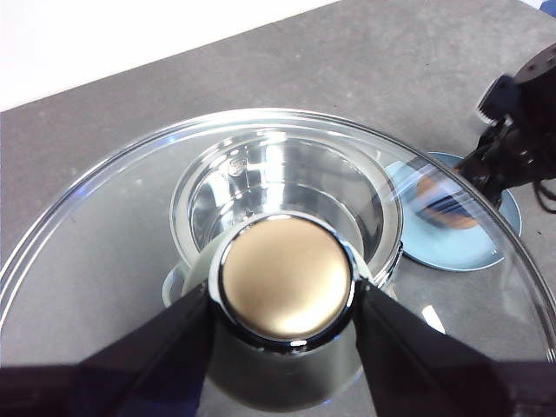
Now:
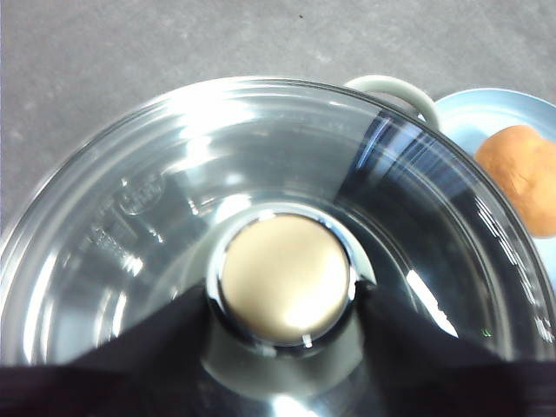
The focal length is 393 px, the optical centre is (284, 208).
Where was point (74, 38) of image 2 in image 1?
[206, 105]
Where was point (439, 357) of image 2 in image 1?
on the gripper
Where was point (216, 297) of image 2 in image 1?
moved
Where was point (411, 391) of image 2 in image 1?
on the gripper
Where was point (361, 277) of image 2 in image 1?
on the gripper
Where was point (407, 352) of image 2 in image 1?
on the gripper
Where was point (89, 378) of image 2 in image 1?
on the gripper
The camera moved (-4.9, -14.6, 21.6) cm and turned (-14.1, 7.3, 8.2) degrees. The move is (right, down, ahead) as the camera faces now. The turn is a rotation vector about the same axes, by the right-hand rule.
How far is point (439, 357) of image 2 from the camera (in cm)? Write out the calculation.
In image 1: it moves with the camera, so can't triangulate
Depth ≈ 8.1 cm
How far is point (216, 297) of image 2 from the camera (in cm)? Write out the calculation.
In image 1: it moved, so can't triangulate
Depth ≈ 10.2 cm
